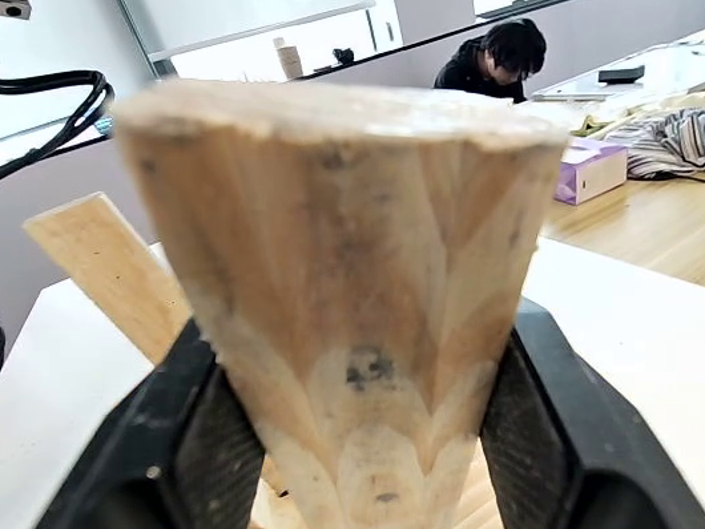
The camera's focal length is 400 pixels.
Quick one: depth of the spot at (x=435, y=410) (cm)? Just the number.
6.5
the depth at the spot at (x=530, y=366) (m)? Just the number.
0.059
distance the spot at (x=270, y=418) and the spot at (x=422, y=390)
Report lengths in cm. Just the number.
2.5
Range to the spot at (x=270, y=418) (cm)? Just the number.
6.5
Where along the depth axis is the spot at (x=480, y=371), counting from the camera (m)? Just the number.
0.063
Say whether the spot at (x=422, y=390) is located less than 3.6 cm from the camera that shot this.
No.
